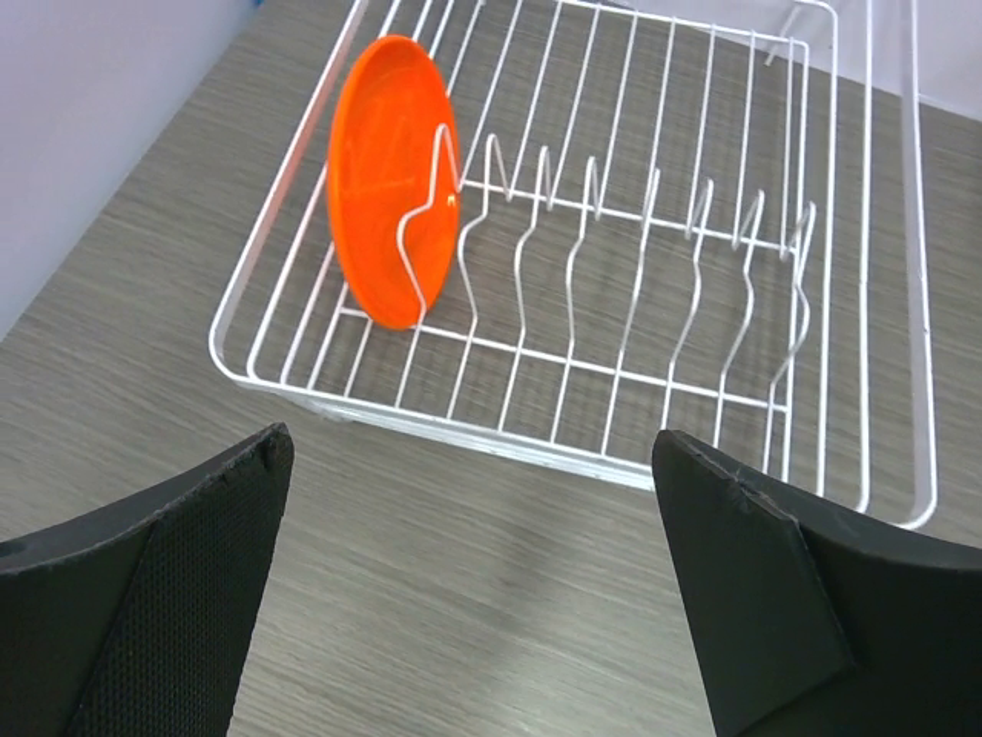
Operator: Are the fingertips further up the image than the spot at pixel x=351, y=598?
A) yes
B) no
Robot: A
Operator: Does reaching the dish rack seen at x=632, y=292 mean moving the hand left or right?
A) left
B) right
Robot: B
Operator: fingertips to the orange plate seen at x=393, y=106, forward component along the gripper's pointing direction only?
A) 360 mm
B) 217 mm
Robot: B
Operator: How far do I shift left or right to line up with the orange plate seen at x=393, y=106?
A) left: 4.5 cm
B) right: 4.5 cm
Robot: A
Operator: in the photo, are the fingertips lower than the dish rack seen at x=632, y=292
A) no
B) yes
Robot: B
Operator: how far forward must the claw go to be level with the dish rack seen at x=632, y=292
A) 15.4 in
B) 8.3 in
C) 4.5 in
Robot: B
